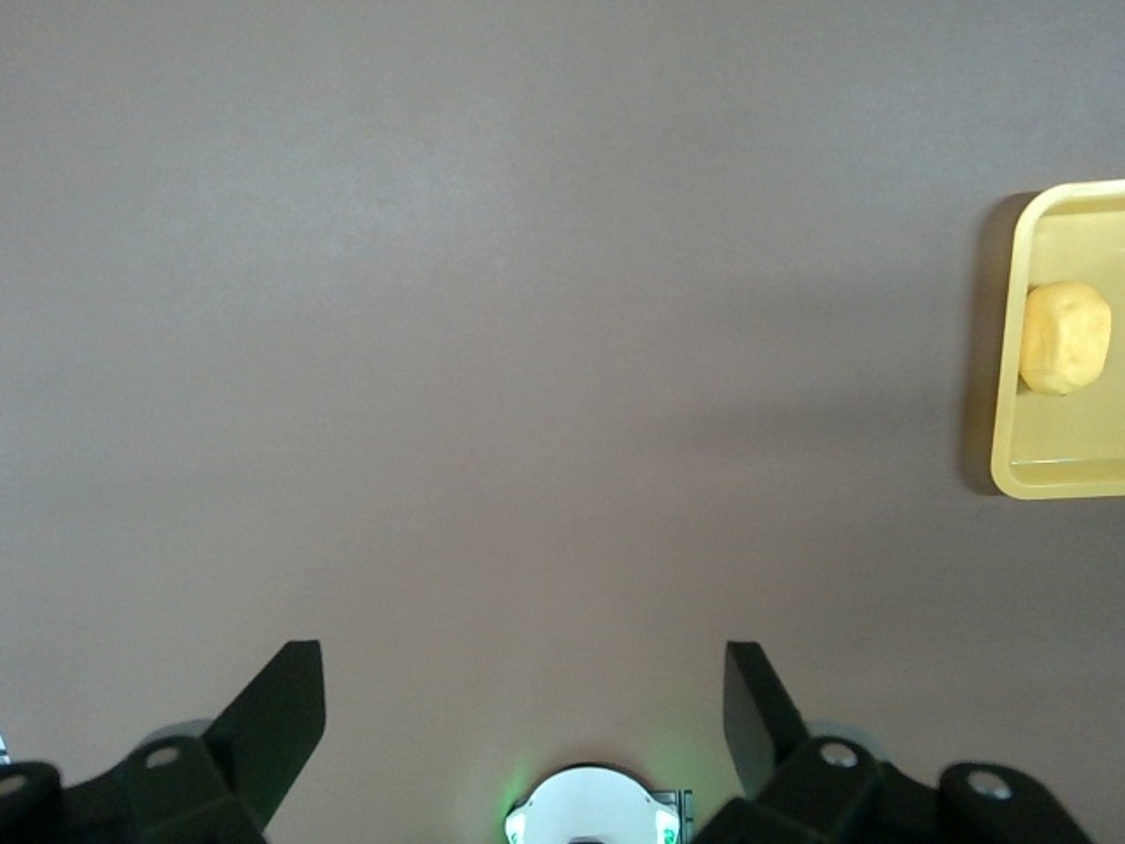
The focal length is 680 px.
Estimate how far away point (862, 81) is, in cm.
52.9
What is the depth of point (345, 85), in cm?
55.1
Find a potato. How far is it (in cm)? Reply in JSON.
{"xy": [1066, 336], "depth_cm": 53.4}
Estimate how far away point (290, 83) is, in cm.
55.3
